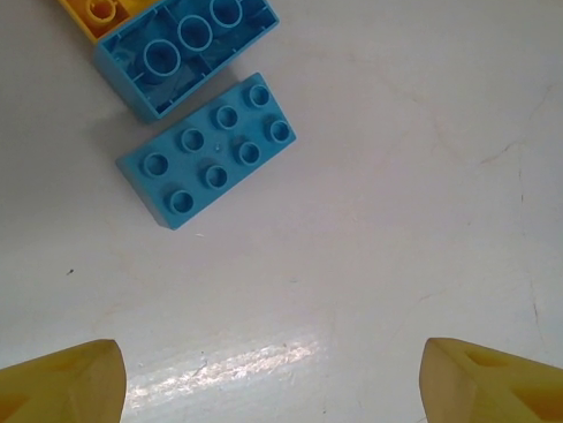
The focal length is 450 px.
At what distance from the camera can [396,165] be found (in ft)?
0.782

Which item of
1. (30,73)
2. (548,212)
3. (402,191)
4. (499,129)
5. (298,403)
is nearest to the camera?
(30,73)

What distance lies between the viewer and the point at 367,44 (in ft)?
0.740

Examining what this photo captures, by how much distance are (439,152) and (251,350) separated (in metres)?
0.147

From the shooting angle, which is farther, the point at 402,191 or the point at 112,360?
the point at 402,191

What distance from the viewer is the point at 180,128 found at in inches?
6.35

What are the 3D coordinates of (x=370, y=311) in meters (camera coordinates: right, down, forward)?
(0.045, 0.051, 0.234)

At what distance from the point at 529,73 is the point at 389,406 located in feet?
0.721

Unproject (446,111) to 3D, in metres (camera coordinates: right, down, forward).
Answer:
(0.092, -0.056, 0.254)

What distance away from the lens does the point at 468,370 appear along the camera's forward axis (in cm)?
7.7

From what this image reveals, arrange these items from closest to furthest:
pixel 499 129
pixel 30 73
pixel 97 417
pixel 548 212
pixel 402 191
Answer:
pixel 97 417, pixel 30 73, pixel 402 191, pixel 499 129, pixel 548 212

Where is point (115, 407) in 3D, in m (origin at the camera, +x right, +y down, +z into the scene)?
(-0.033, 0.039, 0.091)

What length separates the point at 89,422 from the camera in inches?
3.11

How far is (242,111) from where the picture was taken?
17.3 cm

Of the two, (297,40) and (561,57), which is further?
(561,57)

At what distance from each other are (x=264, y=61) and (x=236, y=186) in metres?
0.057

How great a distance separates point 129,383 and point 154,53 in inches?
4.95

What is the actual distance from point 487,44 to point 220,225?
0.647ft

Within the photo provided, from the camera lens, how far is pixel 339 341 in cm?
22.6

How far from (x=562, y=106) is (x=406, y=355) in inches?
7.90

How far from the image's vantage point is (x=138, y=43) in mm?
154

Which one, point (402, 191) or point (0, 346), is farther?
point (402, 191)

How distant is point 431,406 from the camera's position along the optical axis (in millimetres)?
92
